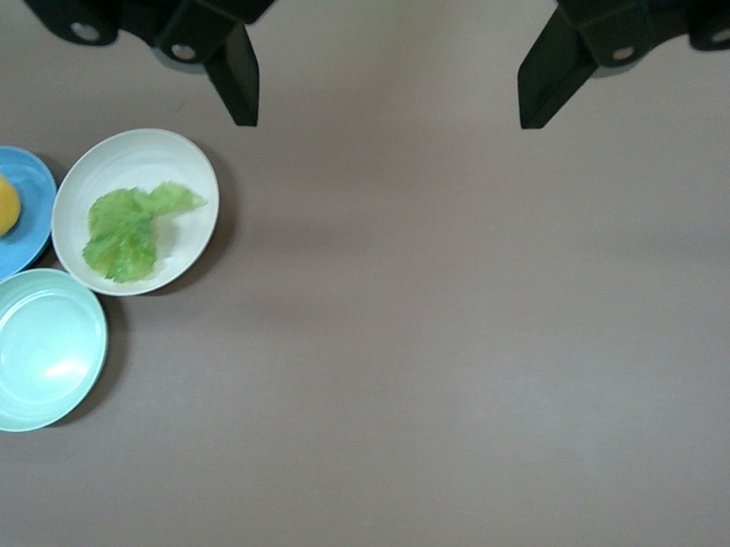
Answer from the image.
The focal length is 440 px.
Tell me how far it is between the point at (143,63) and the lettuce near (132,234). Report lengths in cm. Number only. 27.0
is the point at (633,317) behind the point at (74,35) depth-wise yes
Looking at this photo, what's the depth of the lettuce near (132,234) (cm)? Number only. 56.9
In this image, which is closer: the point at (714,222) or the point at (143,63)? point at (714,222)
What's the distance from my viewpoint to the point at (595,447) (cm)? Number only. 48.5
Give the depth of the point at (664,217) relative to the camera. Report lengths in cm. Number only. 53.1
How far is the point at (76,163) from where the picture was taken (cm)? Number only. 58.5
